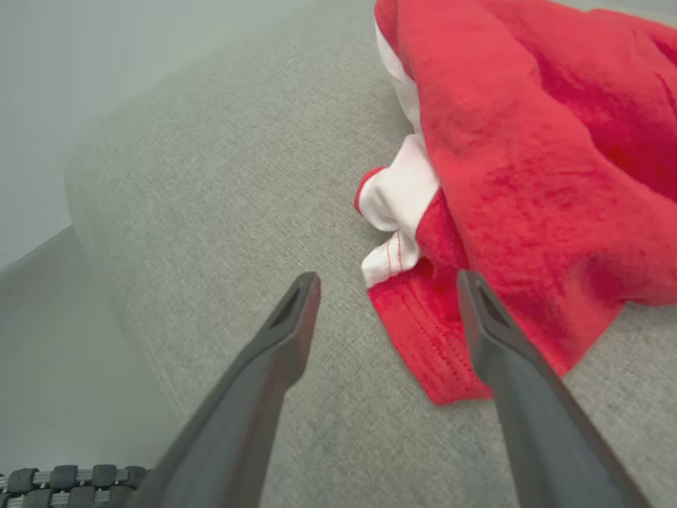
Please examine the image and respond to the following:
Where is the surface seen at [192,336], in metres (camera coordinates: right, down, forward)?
(-0.077, 0.044, 0.195)

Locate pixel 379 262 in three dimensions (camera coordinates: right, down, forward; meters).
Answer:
(0.018, 0.004, 0.152)

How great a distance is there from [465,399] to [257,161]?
0.198 m

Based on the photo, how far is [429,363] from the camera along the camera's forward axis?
13.0cm

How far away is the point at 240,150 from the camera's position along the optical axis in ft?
0.857

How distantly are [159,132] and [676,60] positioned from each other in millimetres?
348

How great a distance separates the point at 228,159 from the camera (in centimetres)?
26.0

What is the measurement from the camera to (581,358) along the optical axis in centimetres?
11.3

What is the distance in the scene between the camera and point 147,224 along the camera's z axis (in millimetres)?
254

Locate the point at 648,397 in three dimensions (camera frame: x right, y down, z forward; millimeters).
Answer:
(107, 50, 107)

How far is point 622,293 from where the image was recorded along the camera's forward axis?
0.102 metres

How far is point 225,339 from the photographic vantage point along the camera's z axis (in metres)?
0.185

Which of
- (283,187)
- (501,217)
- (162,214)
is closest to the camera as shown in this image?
(501,217)

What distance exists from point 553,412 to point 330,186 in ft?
0.566

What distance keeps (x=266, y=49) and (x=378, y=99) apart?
18.5 cm

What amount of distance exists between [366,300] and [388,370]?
0.034 meters

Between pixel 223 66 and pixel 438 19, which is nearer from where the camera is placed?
pixel 438 19

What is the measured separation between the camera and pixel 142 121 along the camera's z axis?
33.8 cm

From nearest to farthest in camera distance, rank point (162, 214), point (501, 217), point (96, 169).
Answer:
1. point (501, 217)
2. point (162, 214)
3. point (96, 169)

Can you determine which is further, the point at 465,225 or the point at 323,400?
the point at 323,400

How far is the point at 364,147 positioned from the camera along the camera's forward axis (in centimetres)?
22.2

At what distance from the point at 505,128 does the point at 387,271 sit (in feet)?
0.240

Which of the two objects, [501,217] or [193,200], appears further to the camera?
[193,200]
